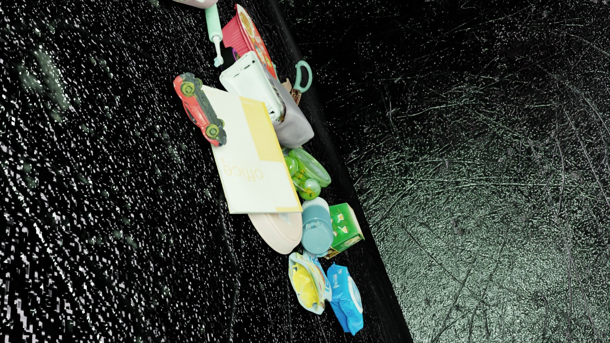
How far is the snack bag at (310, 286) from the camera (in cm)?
78.5
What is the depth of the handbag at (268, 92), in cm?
85.1
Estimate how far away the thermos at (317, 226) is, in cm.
88.6
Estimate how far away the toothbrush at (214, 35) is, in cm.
85.8
